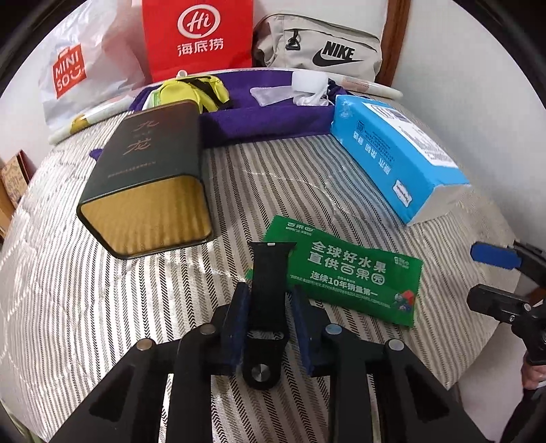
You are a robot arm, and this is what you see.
- What's the distance to the tissue pack @ (x=392, y=160) from the camera position in inches?
= 6.0
- Please tell me the depth of the black strap @ (x=270, y=273) as seen from the camera. Answer in inches.
= 5.1
- Is distance camera to the striped bed @ (x=102, y=290) smaller than 2.1 inches? (yes/no)
= No
- Distance of the spot at pixel (x=139, y=93) from the lens in inches?
= 10.2
